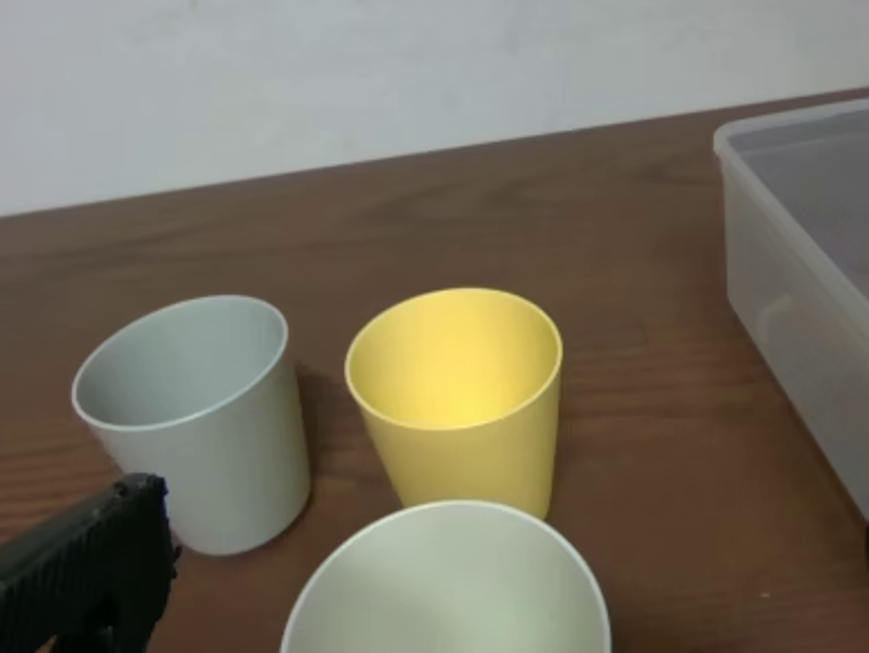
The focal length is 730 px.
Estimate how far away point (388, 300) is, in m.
0.431
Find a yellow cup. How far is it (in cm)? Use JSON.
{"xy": [451, 363], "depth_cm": 30.0}
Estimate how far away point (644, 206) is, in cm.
49.5
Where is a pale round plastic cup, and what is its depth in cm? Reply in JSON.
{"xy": [187, 392], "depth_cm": 30.6}
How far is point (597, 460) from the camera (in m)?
0.316
